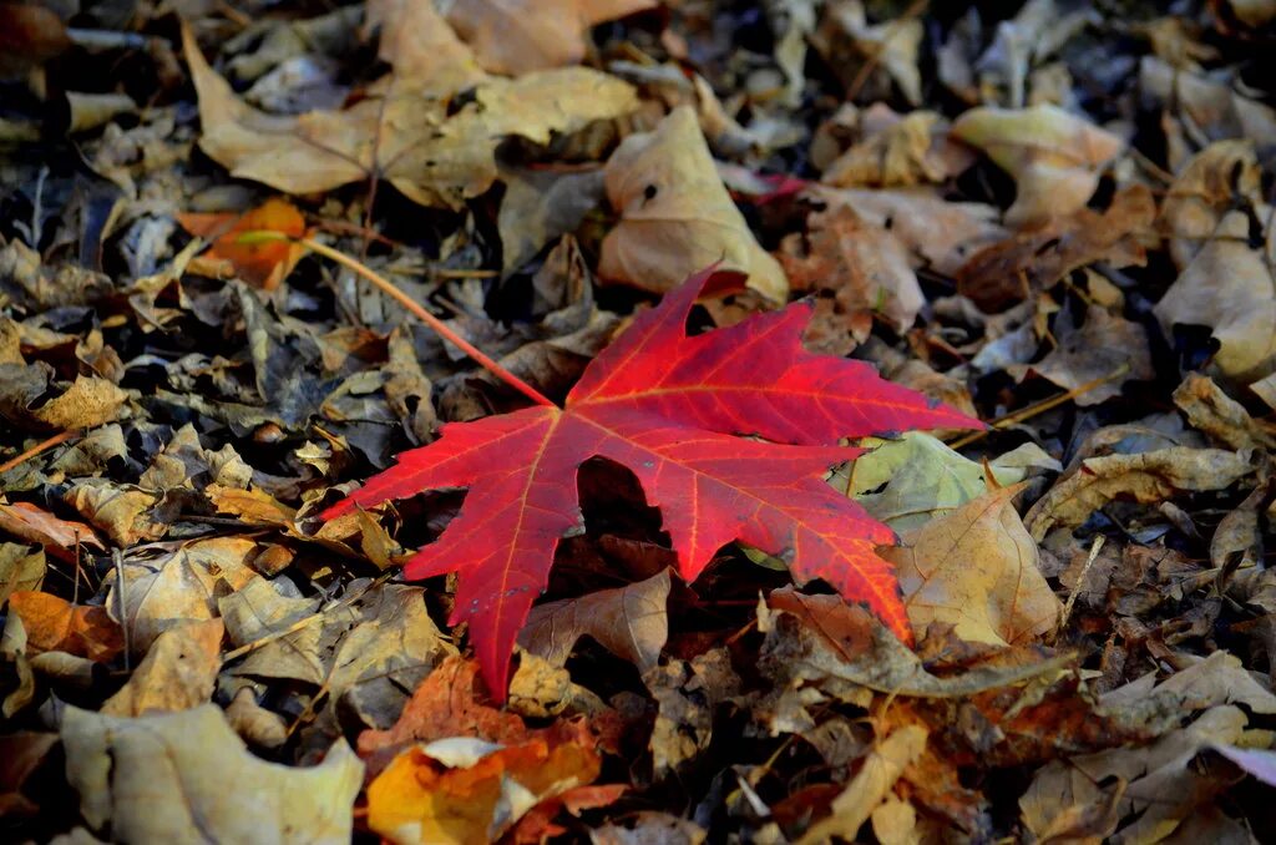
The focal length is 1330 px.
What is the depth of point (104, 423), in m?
0.224
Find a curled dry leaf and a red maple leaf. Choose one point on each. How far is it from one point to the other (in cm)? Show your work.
Curled dry leaf: at (401, 121), depth ~ 27.2 cm
Red maple leaf: at (672, 460), depth ~ 19.5 cm
Offset across the image ~ 8.6 cm
Depth offset = 27.2 - 19.5 = 7.7 cm
Distance = sqrt(offset across the image**2 + depth offset**2) = sqrt(8.6**2 + 7.7**2) = 11.5 cm
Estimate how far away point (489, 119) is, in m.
0.272
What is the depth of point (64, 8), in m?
0.286
